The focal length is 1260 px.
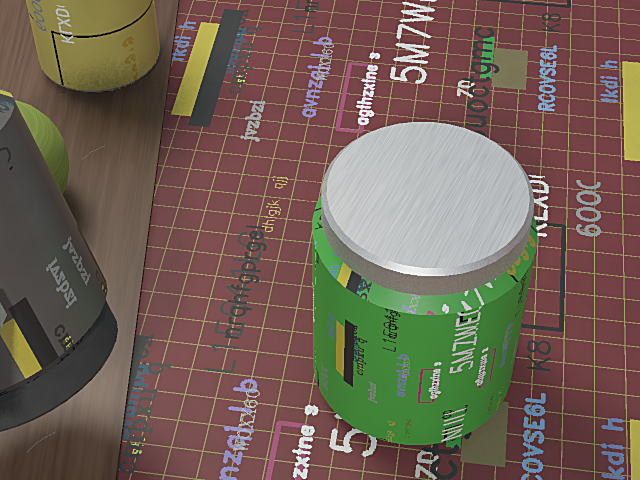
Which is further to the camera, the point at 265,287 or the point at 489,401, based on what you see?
the point at 265,287

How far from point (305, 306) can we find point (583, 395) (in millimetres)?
131

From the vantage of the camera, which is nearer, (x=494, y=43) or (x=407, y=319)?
(x=407, y=319)

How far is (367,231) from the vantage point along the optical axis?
46.2 cm

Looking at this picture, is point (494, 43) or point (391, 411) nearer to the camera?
point (391, 411)

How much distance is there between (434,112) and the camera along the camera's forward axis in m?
0.672

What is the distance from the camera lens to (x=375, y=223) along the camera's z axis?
46.5 centimetres

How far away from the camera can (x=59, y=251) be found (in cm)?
44.6

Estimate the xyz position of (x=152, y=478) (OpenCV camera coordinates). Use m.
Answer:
(-0.069, 0.099, 0.524)

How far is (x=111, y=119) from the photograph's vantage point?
26.14 inches

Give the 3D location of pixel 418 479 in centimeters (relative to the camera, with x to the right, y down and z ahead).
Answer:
(4.1, 9.9, 52.3)

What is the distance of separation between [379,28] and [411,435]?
0.922 feet

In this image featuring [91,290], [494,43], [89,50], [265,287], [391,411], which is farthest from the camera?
[494,43]

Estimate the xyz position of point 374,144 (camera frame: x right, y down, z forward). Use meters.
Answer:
(0.021, -0.037, 0.493)

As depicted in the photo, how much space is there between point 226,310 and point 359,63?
0.186m

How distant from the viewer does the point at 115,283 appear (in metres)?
0.590

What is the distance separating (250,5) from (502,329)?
31.8 cm

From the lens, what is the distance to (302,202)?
628 mm

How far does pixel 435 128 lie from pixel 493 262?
0.070 meters

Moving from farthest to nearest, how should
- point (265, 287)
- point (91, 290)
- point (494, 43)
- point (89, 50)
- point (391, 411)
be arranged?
point (494, 43)
point (89, 50)
point (265, 287)
point (391, 411)
point (91, 290)

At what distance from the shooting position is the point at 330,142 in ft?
2.154

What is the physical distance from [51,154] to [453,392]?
0.720ft

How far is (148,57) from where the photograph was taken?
2.222ft
